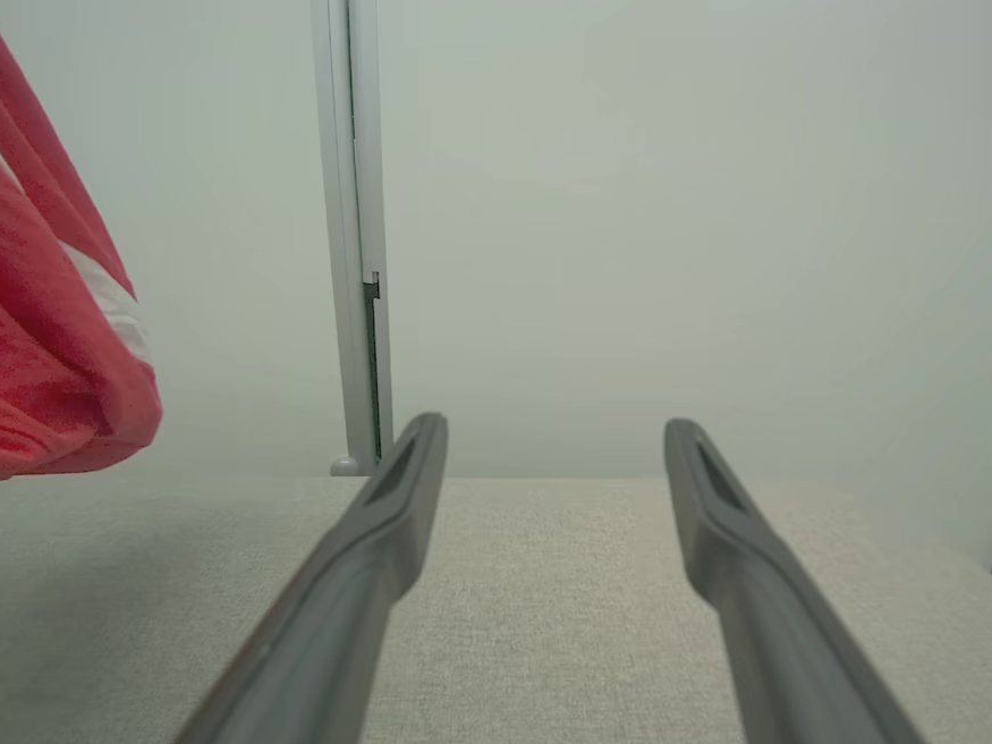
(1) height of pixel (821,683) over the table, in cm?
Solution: Relative to the table, the height of pixel (821,683) is 18 cm.
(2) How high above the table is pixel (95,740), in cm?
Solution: Relative to the table, the height of pixel (95,740) is 0 cm.
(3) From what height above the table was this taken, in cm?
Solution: The lens's height over the table is 23 cm.
